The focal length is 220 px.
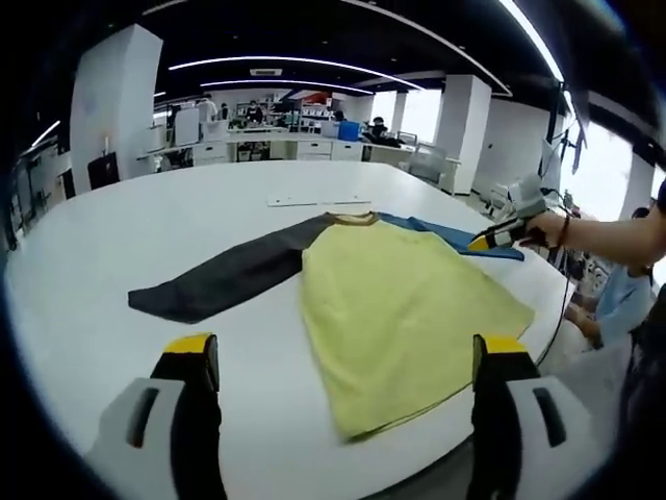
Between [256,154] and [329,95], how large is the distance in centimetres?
353.8

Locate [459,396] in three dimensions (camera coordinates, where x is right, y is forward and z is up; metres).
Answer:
(0.128, 0.173, -0.167)

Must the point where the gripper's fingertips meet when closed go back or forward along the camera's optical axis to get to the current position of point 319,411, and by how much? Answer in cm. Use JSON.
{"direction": "forward", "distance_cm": 3.4}

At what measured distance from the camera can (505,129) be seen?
353.7 cm

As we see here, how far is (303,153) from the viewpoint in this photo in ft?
7.43

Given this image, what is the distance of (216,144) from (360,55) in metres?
4.16

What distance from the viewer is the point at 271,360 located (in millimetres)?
198

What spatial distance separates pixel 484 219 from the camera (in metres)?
0.68

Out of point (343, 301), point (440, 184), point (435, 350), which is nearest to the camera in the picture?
point (435, 350)

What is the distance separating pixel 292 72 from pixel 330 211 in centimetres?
695.1

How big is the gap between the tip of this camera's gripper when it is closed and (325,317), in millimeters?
141

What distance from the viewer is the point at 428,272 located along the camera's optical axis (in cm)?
36.3

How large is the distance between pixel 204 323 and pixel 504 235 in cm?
48.5

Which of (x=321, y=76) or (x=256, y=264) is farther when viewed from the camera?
(x=321, y=76)

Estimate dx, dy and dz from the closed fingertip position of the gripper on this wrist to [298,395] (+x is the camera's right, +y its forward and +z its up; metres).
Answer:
(-0.040, 0.046, -0.093)

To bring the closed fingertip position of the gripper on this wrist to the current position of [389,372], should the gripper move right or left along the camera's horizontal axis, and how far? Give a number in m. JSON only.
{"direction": "right", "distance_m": 0.052}

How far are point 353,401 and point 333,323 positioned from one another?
0.328ft

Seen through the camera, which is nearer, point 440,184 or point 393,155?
point 440,184

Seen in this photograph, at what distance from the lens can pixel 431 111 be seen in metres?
4.76

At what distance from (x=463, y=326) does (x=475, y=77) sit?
16.559 ft

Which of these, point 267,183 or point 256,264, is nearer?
point 256,264

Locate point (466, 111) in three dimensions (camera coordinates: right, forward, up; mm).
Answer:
(2482, 3310, 2656)

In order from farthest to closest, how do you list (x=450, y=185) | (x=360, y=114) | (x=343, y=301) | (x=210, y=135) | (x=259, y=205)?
(x=360, y=114)
(x=450, y=185)
(x=210, y=135)
(x=259, y=205)
(x=343, y=301)

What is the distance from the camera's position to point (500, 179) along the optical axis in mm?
3980

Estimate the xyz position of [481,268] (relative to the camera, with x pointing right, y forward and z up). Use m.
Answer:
(0.293, 0.399, -0.051)

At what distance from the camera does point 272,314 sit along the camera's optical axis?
25.3 cm

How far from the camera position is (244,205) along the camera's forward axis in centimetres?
51.3
